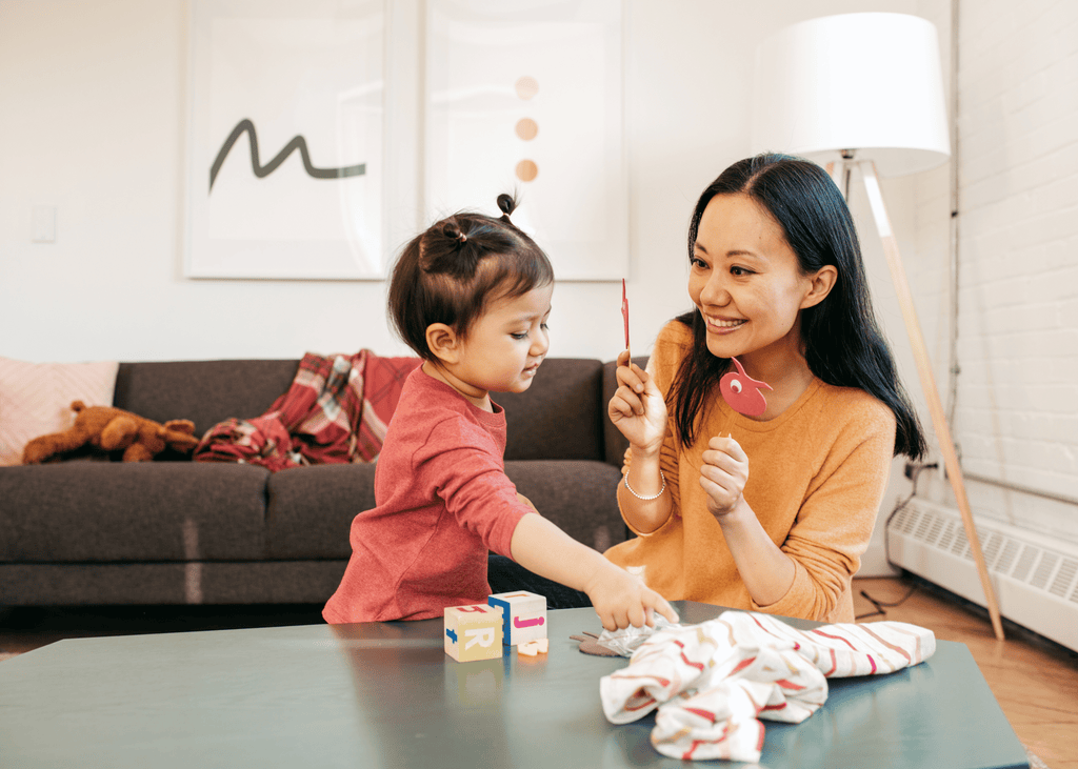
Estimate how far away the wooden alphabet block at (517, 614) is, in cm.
75.8
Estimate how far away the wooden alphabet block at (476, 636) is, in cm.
72.4
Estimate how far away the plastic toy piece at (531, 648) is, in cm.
74.0
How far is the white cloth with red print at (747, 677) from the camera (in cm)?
57.8
